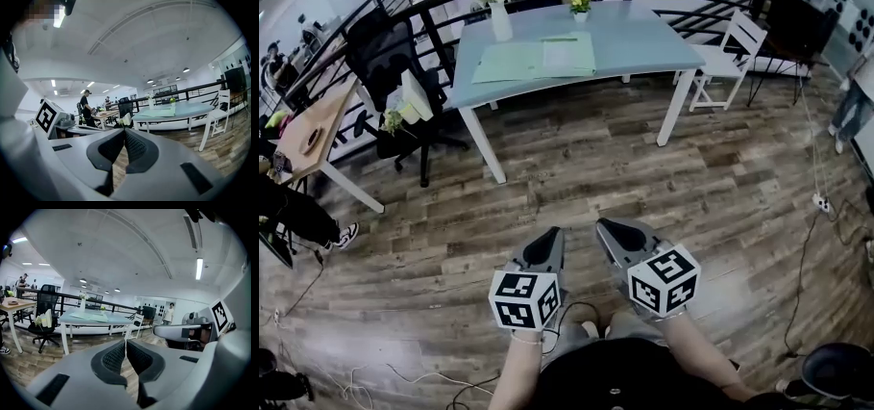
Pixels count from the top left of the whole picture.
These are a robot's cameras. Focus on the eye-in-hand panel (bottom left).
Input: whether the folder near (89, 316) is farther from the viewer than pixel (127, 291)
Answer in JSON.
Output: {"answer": false}
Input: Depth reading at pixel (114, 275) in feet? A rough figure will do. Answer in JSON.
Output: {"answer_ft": 15}
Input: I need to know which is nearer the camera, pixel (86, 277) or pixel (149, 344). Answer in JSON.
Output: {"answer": "pixel (149, 344)"}
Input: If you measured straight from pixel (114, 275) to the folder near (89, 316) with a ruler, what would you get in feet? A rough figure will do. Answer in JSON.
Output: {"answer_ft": 15}
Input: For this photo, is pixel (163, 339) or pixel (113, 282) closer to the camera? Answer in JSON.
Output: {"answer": "pixel (163, 339)"}
